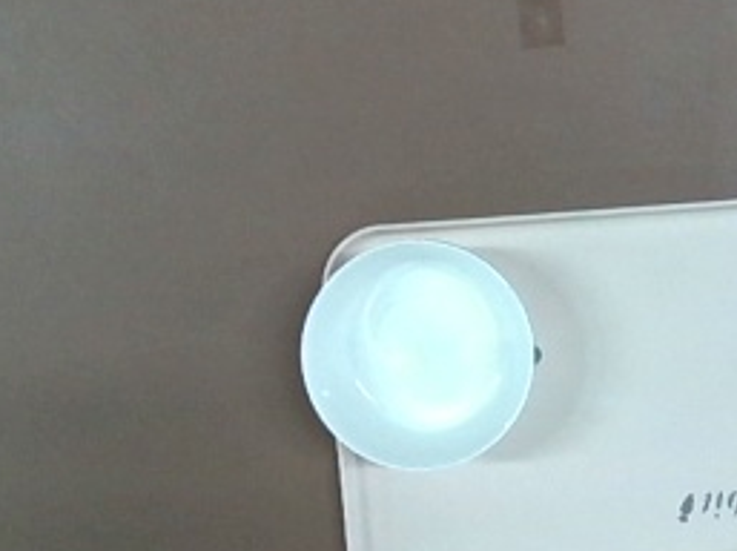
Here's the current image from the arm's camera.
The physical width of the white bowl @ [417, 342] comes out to 5 inches.
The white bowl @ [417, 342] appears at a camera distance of 24 inches.
